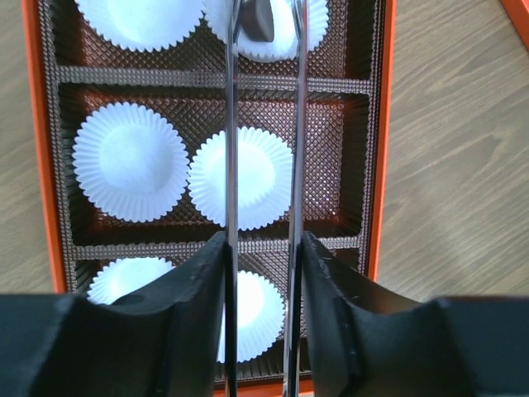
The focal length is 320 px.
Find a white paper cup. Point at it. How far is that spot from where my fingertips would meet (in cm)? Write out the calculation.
Where the fingertips would meet: pixel (263, 239), depth ~ 14.9 cm
White paper cup: pixel (131, 160), depth ~ 20.1 cm
Ahead = object depth - fingertip depth = 20.1 - 14.9 = 5.2 cm
Right of the fingertips ~ -8.3 cm
Down from the fingertips ~ -4.3 cm
Distance = sqrt(ahead**2 + right**2 + down**2) = sqrt(5.2**2 + (-8.3)**2 + (-4.3)**2) = 10.7 cm
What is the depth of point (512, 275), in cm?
31.2
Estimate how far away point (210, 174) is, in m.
0.210
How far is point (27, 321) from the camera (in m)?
0.033
